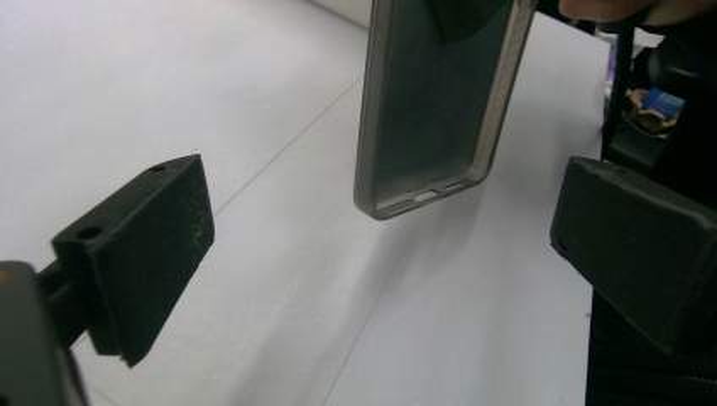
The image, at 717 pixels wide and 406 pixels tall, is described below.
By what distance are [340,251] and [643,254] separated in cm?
13.8

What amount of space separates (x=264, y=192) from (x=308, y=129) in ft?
0.195

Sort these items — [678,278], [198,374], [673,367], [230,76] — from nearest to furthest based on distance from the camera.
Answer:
[678,278] → [198,374] → [673,367] → [230,76]

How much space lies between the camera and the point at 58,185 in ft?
0.575

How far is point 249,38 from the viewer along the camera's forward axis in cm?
28.6

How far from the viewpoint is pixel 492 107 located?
0.172m

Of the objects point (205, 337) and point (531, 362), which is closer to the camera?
point (205, 337)

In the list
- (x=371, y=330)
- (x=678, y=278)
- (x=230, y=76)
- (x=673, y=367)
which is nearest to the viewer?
(x=678, y=278)

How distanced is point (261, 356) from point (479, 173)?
0.432 ft

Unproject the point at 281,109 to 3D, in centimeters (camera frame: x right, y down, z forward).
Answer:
(-5.0, -6.2, 24.5)

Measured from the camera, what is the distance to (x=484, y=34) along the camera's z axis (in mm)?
149

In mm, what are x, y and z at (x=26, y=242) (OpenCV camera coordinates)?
(-142, 17, 156)

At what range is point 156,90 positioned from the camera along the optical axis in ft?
0.752

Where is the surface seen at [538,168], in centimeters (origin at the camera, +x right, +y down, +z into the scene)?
(13.5, -2.5, 27.1)

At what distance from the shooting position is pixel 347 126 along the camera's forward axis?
0.815 ft

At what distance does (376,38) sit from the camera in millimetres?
113

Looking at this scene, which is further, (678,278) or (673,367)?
(673,367)

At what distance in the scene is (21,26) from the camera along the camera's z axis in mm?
235

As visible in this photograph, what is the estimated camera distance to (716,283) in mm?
57

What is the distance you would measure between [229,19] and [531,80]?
280 mm

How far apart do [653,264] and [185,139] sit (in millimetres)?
216
